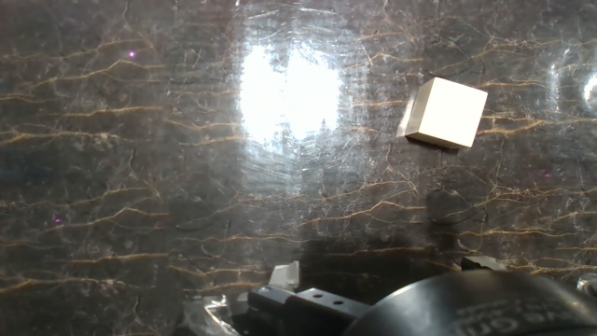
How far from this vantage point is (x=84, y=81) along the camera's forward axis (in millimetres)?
420

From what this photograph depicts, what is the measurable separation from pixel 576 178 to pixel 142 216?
435mm

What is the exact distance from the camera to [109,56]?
420 mm

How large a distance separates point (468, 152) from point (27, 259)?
0.45 m

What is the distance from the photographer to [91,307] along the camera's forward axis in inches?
16.70

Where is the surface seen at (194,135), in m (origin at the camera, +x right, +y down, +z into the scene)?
(-0.110, -0.035, 0.422)

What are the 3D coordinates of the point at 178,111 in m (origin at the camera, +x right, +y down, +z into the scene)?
(-0.126, -0.059, 0.422)

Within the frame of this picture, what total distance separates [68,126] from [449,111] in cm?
36.5

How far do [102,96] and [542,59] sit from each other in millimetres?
439

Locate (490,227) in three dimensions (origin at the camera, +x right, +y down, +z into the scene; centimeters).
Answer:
(18.5, 5.6, 42.4)

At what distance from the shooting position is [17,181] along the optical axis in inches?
16.54

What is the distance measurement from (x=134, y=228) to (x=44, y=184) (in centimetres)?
9.9

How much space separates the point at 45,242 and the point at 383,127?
0.36 m

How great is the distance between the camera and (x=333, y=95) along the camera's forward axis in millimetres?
422

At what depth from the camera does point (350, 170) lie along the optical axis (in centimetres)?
42.4

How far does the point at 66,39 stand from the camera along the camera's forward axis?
41.8 cm

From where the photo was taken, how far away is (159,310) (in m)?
0.43

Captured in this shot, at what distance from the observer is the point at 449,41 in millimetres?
420
